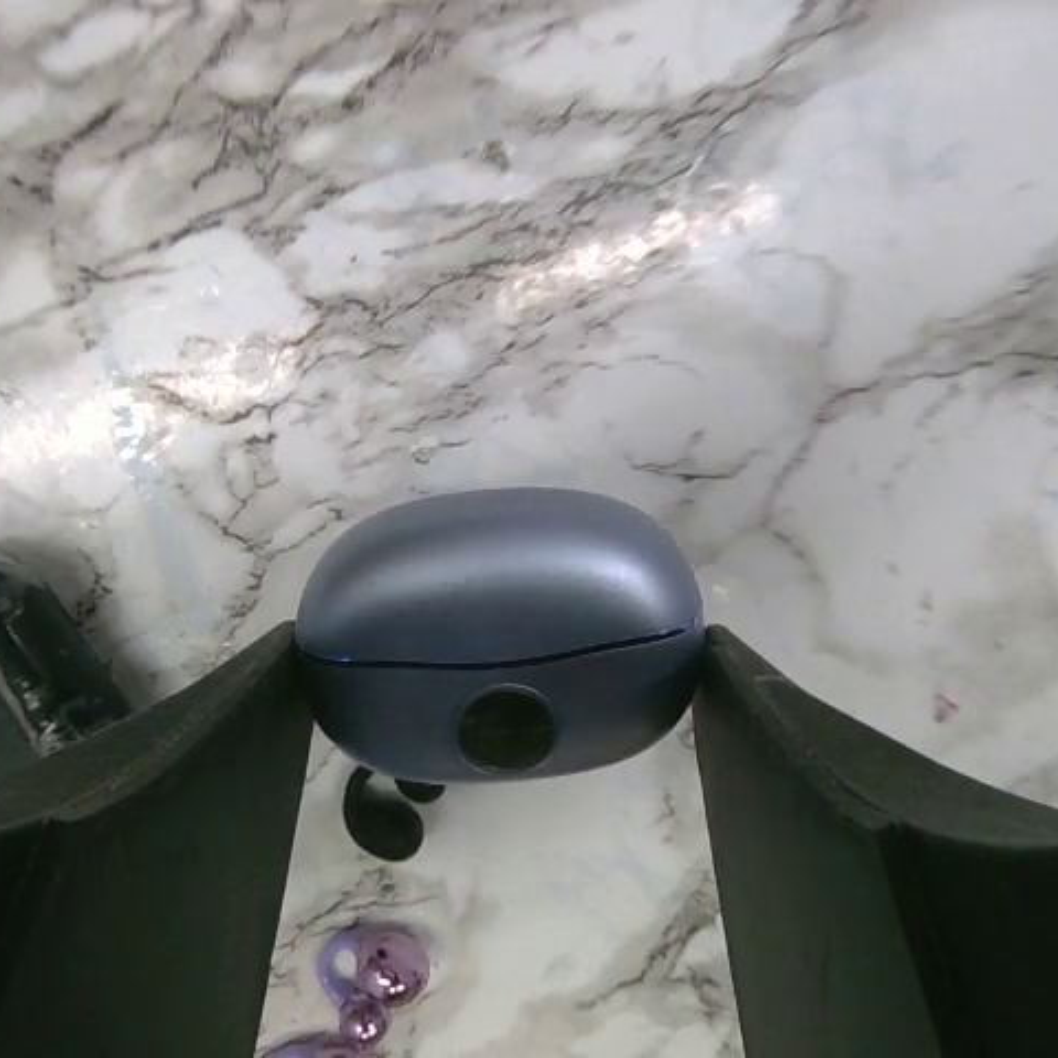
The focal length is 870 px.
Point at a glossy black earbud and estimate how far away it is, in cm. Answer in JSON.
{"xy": [386, 827], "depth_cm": 20.5}
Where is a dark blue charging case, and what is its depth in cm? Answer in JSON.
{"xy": [503, 633], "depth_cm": 12.1}
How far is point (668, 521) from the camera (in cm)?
21.5
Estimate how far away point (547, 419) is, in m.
0.21
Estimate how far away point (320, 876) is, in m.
0.21
